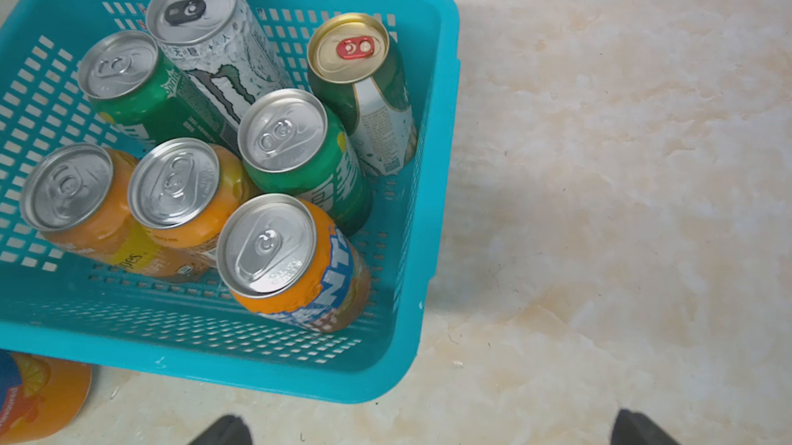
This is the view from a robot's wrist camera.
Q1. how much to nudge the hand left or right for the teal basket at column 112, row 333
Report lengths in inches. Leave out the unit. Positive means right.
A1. -7.2

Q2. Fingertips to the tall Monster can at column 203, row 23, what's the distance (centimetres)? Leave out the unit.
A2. 23.0

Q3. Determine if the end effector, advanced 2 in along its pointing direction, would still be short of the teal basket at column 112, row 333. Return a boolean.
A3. True

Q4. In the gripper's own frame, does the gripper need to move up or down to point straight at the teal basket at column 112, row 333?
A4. down

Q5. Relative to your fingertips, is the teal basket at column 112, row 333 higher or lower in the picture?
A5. Higher

